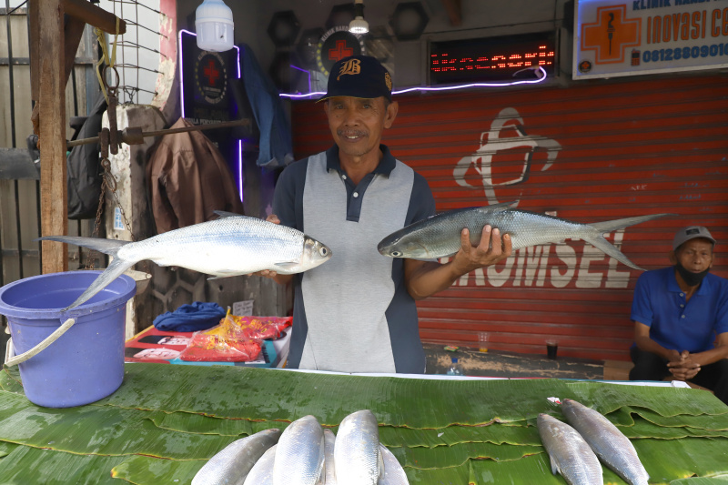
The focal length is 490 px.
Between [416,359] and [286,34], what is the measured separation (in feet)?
16.7

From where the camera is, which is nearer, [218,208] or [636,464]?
[636,464]

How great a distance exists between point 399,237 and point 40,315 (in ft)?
4.94

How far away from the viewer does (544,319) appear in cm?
620

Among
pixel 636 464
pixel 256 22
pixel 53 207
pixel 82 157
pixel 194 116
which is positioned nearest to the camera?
pixel 636 464

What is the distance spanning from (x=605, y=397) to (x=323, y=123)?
17.7 feet

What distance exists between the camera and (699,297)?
14.6 ft

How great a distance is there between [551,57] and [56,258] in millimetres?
5204

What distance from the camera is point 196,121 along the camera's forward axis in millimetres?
5164

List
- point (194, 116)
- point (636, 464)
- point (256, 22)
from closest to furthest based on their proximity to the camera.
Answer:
1. point (636, 464)
2. point (194, 116)
3. point (256, 22)

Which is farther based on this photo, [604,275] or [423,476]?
[604,275]

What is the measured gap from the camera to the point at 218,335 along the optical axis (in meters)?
3.82

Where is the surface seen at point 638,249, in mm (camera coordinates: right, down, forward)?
(3290, 87, 5891)

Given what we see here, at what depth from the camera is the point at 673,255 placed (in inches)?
182

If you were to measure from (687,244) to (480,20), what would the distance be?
331 centimetres

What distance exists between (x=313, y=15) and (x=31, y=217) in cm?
412

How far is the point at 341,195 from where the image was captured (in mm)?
2785

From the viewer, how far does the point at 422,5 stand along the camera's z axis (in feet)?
19.4

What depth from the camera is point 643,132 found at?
5730 millimetres

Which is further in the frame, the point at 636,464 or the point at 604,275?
the point at 604,275

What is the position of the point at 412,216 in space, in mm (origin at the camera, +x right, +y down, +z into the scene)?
(276, -150, 2785)

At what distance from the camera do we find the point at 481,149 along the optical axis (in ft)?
20.6

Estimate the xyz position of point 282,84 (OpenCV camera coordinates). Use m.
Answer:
(-1.08, -2.10, 6.51)
